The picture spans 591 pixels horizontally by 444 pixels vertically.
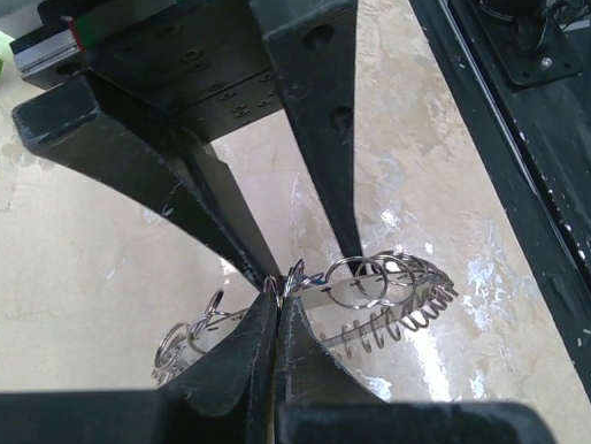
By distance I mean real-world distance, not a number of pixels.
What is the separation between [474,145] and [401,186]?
7.9 cm

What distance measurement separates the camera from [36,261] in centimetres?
36.7

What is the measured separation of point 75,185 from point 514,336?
0.379 m

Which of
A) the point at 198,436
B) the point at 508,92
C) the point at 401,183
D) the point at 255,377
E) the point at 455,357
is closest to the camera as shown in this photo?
the point at 198,436

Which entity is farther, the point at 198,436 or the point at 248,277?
the point at 248,277

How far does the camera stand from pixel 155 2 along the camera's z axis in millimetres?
99

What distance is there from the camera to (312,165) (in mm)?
141

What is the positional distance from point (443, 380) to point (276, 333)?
0.245 meters

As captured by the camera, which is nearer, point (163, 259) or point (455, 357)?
point (455, 357)

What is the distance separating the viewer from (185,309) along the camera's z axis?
1.130ft

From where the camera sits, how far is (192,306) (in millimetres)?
345

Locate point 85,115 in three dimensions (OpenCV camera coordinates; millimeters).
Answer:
(-47, -24, 101)

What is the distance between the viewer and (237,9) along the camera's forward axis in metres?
0.105

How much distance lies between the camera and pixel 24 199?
0.390 m

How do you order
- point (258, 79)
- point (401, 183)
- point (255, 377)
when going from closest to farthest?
point (255, 377)
point (258, 79)
point (401, 183)

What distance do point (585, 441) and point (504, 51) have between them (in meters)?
0.333

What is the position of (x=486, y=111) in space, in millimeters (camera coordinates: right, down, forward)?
(176, -102, 407)

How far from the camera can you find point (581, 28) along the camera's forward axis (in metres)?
0.428

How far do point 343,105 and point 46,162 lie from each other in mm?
365

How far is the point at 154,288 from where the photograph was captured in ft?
1.158

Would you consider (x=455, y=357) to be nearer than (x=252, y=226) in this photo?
No

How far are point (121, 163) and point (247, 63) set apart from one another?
4.8 centimetres

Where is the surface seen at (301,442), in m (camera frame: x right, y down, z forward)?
(0.000, 0.016, 0.031)
